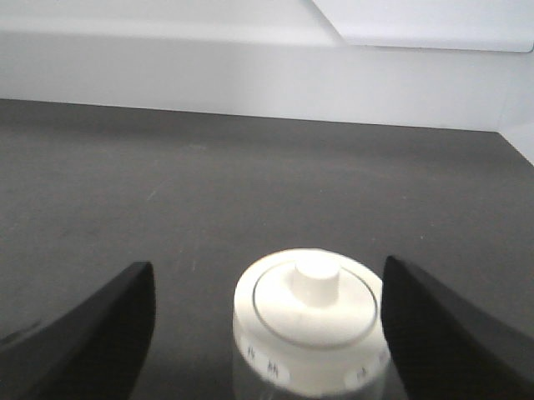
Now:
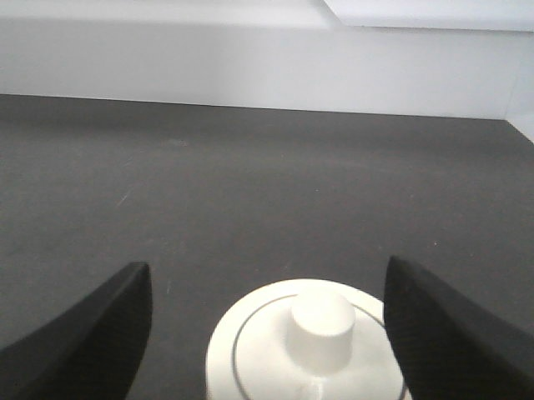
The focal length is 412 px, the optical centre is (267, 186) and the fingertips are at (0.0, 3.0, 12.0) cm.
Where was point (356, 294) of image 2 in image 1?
[346, 260]
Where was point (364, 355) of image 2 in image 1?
[347, 298]
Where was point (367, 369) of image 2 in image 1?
[349, 307]
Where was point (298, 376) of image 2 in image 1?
[299, 308]
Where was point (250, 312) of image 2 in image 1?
[266, 269]
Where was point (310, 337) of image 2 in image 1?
[308, 281]
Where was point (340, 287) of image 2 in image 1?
[333, 257]
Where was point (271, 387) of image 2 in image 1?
[280, 315]
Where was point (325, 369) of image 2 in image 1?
[319, 304]
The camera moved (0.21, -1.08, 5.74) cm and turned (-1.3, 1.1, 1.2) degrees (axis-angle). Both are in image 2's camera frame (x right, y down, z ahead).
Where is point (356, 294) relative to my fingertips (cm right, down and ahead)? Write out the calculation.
In image 1: (346, 260)
Lens distortion: small
With the camera's turn undone = (346, 260) rotated by (1.3, -1.1, -1.2) degrees = (339, 249)
Parallax in y = 249 - 294 = -45 px
Pixels from centre = 249 - 186 = 63 px
Depth = (focal length · move down - pixels from centre · move ahead) / parallax = (412 · (-1.08) - 63 · 5.74) / (-45) = (-444.96 - 361.62) / (-45) = -806.58 / (-45) = 17.9 cm
Right of the camera = (x - centre x) · depth / focal length = (356 - 267) · 17.9 / 412 = 3.9 cm
Down from the camera = (y - centre y) · depth / focal length = (294 - 186) · 17.9 / 412 = 4.7 cm
Offset = (right, down, depth) - fingertips = (3.9, 4.7, 17.9) - (0.0, 3.0, 12.0) = (3.9, 1.7, 5.9) cm
Between the fingers? no
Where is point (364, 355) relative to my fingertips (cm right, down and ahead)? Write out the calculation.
In image 1: (347, 298)
Lens distortion: small
With the camera's turn undone = (347, 298) rotated by (1.3, -1.1, -1.2) degrees = (341, 286)
Parallax in y = 286 - 355 = -69 px
Pixels from centre = 286 - 186 = 100 px
Depth = (focal length · move down - pixels from centre · move ahead) / parallax = (412 · (-1.08) - 100 · 5.74) / (-69) = (-444.96 - 574) / (-69) = -1018.96 / (-69) = 14.8 cm
Right of the camera = (x - centre x) · depth / focal length = (364 - 267) · 14.8 / 412 = 3.5 cm
Down from the camera = (y - centre y) · depth / focal length = (355 - 186) · 14.8 / 412 = 6.1 cm
Offset = (right, down, depth) - fingertips = (3.5, 6.1, 14.8) - (0.0, 3.0, 12.0) = (3.5, 3.1, 2.8) cm
Between the fingers? no
